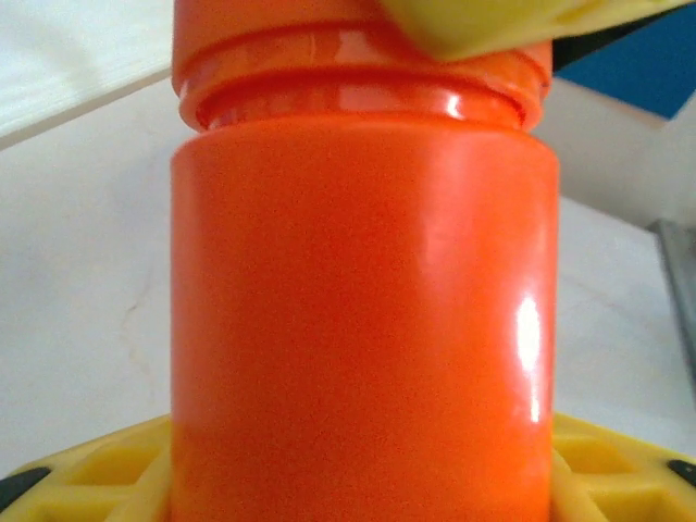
What is the Euclidean distance between point <475, 409> and point <48, 411>? I need it in cm. 31
Depth check: is point <129, 287> in front of point <589, 173> from the camera's point of view? Write 1 for yes and 0 for no. 1
Work out how far point <658, 257> is from the camera's viewpoint. I need it in cm. 55
If I'm looking through this camera, how far away is point <475, 409>? I need it in cm. 5
What is the distance between the camera and point <674, 208>? I need it in cm. 61
In this photo, does point <48, 411> lie less than 11 cm from the point the shot was taken from? Write 1 for yes and 0 for no. 0
How far does point <164, 498> lie from the point of view of this shot? I need it in cm. 6
